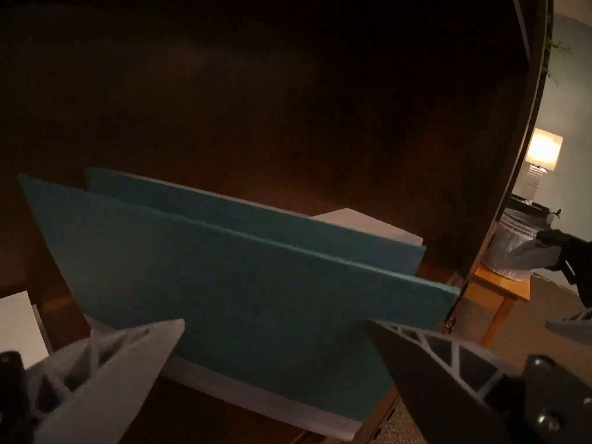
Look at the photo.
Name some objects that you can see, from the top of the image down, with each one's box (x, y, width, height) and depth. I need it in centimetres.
table lamp: [516, 128, 47, 73]; 184.9 cm
white book: [313, 208, 110, 38]; 62.8 cm
metal bucket: [482, 209, 68, 72]; 111.2 cm
wooden side table: [464, 264, 67, 83]; 114.1 cm

